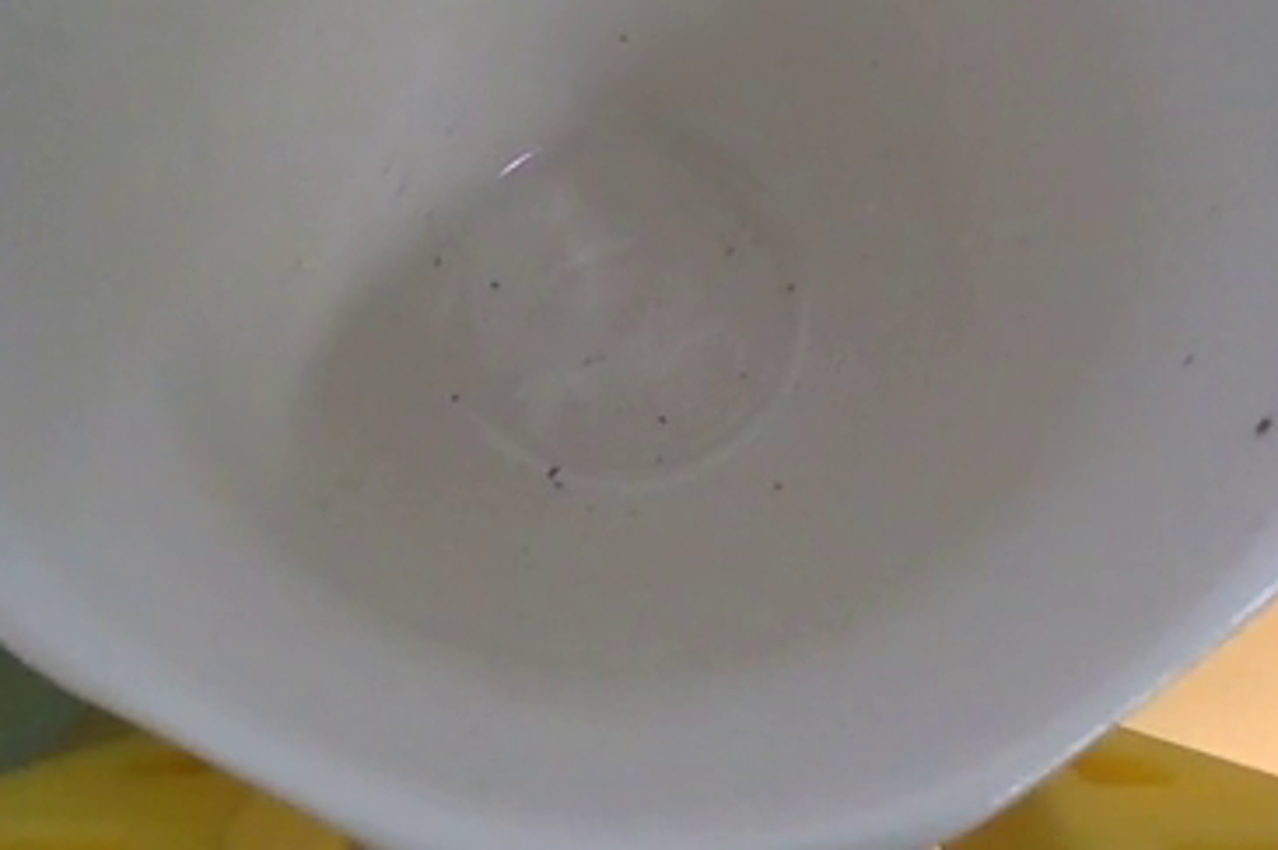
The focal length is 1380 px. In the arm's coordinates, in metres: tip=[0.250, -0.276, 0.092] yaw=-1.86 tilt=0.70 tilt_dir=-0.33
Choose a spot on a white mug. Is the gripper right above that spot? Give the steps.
White mug: at (624, 110)
Going straight down, the gripper lands at: (646, 762)
Gap right in the image ≈ -0.001 m
Gap up in the image ≈ 0.059 m
Image right, in the arm's axes = (cos(yaw), sin(yaw)) = (cos(-1.86), sin(-1.86)) = (-0.285, -0.958)
Image up, in the arm's axes = (-sin(yaw), cos(yaw)) = (0.958, -0.285)
Move = gap right × image right + gap up × image up = -0.001 × (-0.285, -0.958) + 0.059 × (0.958, -0.285) = (0.057, -0.016) m
New position = tip + move = (0.250, -0.276) + (0.057, -0.016) = (0.307, -0.292) m
Distance to move = √(0.057² + (-0.016)²) = 0.059 m
Lined up (within 0.02 m)? 0.059 ≥ 0.02, so no
